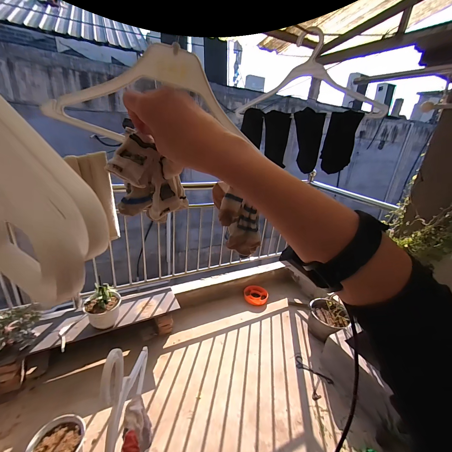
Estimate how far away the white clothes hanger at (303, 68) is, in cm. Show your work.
Opposite edges: (235, 110), (388, 112)
Physical size ≈ 39.2 cm
Size in the image = √((388 − 235)² + (112 − 110)²) = 153 px
Focal length ≈ 230 px
Distance from the camera = focal length × physical size / size in the image = 230 × 39.2 / 153 = 58.9 cm
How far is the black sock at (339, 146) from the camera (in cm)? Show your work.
Opposite edges: (349, 109), (330, 174)
Physical size ≈ 16.7 cm
Size in the image = √((349 − 330)² + (174 − 109)²) = 68 px
Distance from the camera = focal length × physical size / size in the image = 230 × 16.7 / 68 = 56.5 cm
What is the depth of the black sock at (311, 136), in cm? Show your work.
Opposite edges: (312, 108), (300, 171)
Physical size ≈ 16.9 cm
Size in the image = √((312 − 300)² + (171 − 108)²) = 64 px
Distance from the camera = focal length × physical size / size in the image = 230 × 16.9 / 64 = 60.7 cm
